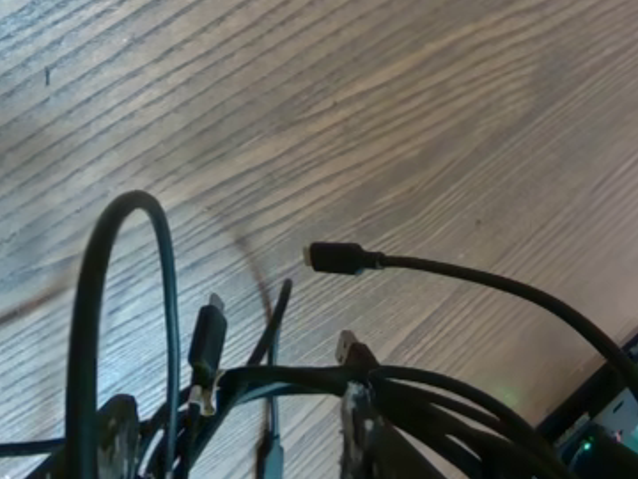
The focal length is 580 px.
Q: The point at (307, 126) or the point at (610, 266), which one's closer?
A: The point at (307, 126).
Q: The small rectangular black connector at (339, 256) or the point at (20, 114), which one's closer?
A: The point at (20, 114).
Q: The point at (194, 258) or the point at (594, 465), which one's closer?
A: The point at (194, 258).
